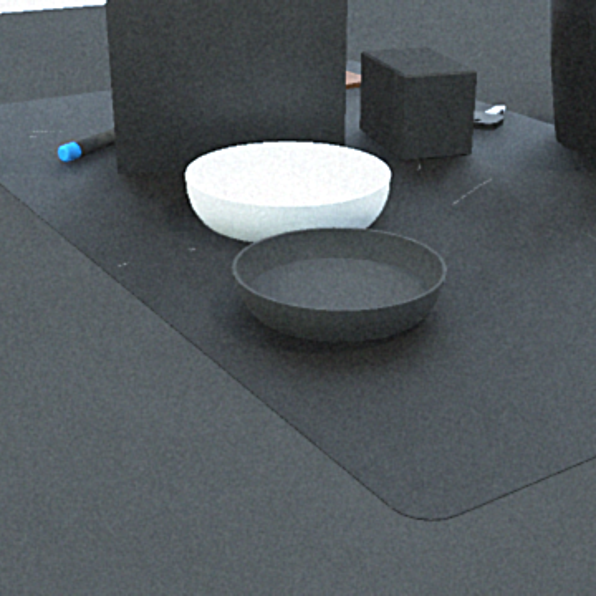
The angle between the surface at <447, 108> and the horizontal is 90 deg.
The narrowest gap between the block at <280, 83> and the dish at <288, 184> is 2.1 cm.
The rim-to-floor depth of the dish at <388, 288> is 1.0 cm.
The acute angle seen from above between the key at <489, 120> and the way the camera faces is 32 deg.
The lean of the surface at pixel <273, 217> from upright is 5 deg.
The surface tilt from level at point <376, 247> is 71 deg.
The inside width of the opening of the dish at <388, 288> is 6.9 cm.
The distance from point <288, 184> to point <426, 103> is 8.1 cm.
